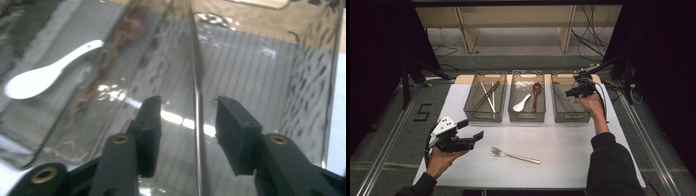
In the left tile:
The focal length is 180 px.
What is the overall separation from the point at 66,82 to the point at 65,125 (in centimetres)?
6.2

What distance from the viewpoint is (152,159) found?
7.7cm

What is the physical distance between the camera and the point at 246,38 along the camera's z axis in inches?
9.43

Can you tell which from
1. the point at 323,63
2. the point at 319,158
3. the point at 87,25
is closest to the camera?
the point at 319,158

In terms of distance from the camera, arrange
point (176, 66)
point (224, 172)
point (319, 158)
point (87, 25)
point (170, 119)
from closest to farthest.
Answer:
point (319, 158) < point (224, 172) < point (170, 119) < point (176, 66) < point (87, 25)

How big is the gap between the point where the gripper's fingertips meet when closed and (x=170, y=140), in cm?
10.3

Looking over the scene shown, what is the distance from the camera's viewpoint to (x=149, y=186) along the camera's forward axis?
19.2cm

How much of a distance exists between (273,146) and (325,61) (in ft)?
0.448

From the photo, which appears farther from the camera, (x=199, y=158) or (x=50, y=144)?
(x=50, y=144)

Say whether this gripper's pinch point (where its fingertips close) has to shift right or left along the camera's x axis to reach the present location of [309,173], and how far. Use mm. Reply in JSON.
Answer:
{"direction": "right", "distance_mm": 31}

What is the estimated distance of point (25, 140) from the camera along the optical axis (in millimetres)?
227

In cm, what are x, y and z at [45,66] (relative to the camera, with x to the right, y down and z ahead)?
(-18.9, -4.9, 26.2)

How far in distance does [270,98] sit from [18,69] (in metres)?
0.356

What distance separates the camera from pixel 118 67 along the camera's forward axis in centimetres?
24.4

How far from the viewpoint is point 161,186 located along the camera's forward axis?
7.50 inches

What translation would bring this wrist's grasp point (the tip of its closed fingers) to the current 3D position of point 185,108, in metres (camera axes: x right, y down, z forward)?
(0.007, 0.003, 0.104)

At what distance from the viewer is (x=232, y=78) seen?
8.77 inches

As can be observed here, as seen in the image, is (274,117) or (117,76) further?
(117,76)

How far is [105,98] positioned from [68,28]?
0.147 m

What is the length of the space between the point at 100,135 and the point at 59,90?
0.093 meters

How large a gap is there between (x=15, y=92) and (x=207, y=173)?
256mm

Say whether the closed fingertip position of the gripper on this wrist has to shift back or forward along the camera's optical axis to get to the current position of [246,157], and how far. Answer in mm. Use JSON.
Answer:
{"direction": "back", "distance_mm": 38}

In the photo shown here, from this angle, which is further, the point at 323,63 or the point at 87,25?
the point at 87,25

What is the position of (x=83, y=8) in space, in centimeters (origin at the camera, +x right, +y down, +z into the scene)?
(-14.7, -14.9, 29.1)

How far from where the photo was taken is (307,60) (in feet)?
0.610

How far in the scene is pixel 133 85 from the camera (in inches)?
9.28

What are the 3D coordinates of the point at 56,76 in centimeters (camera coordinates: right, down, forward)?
(-15.6, -2.9, 23.8)
